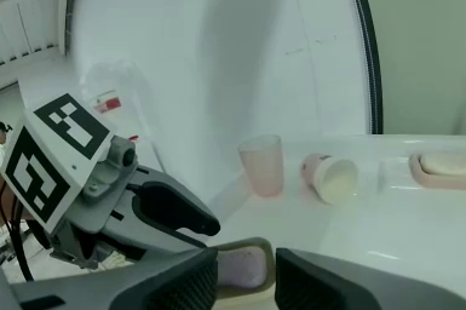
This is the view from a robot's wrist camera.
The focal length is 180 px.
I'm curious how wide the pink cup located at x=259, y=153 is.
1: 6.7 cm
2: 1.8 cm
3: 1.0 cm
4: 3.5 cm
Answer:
1: 6.7 cm
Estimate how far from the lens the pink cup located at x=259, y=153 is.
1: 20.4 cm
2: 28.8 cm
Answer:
2: 28.8 cm
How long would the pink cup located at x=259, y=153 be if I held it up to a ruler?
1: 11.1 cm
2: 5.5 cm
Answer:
1: 11.1 cm
